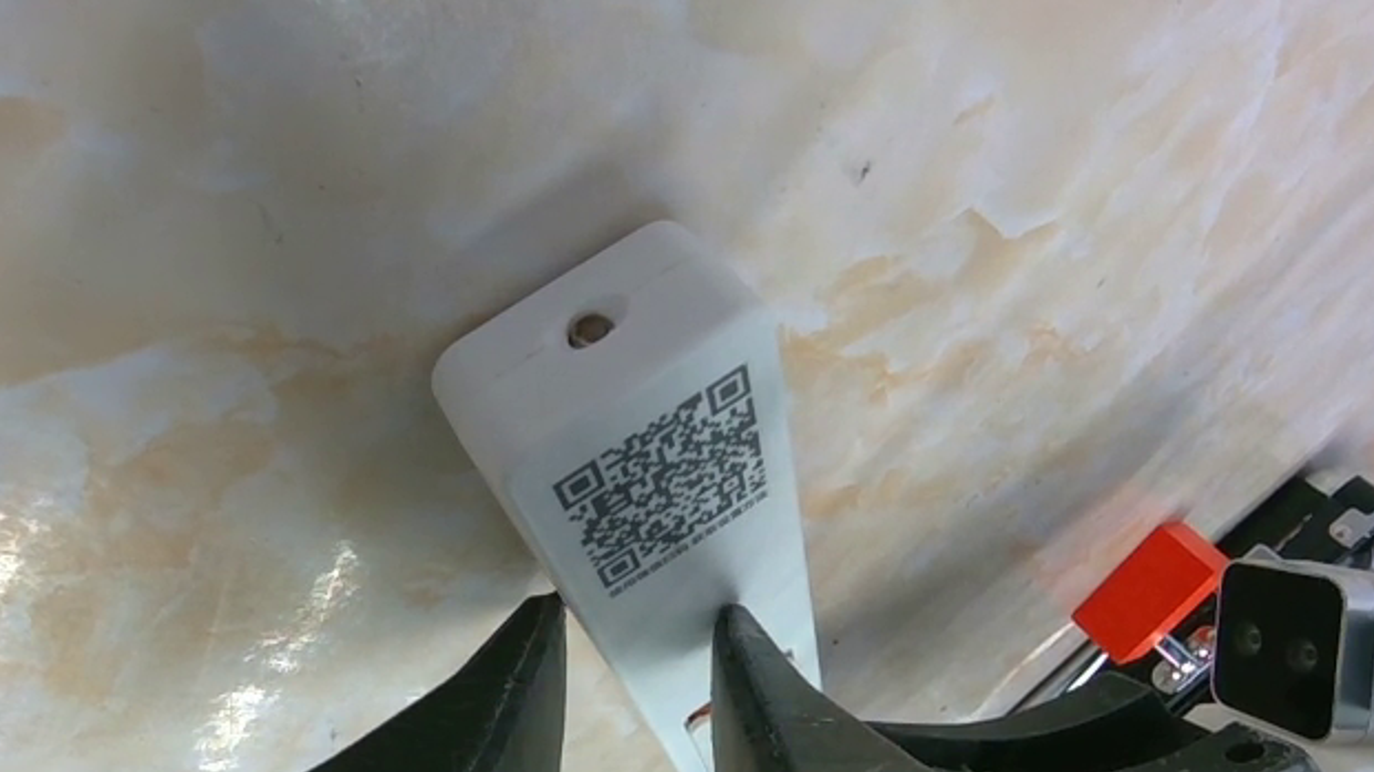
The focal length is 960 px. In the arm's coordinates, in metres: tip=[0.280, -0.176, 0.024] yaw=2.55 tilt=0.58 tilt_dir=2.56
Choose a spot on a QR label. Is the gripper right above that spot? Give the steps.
QR label: at (671, 483)
Going straight down, the gripper lands at: (630, 628)
Error right in the image ≈ 0.000 m
Error up in the image ≈ 0.042 m
Image right, in the arm's axes = (cos(yaw), sin(yaw)) = (cos(2.55), sin(2.55)) = (-0.830, 0.558)
Image up, in the arm's axes = (-sin(yaw), cos(yaw)) = (-0.558, -0.830)
Move = error right × image right + error up × image up = 0.000 × (-0.830, 0.558) + 0.042 × (-0.558, -0.830) = (-0.023, -0.035) m
New position = tip + move = (0.280, -0.176) + (-0.023, -0.035) = (0.257, -0.211) m
Distance to move = √((-0.023)² + (-0.035)²) = 0.042 m
Lined up (within 0.02 m)? 0.042 ≥ 0.02, so no
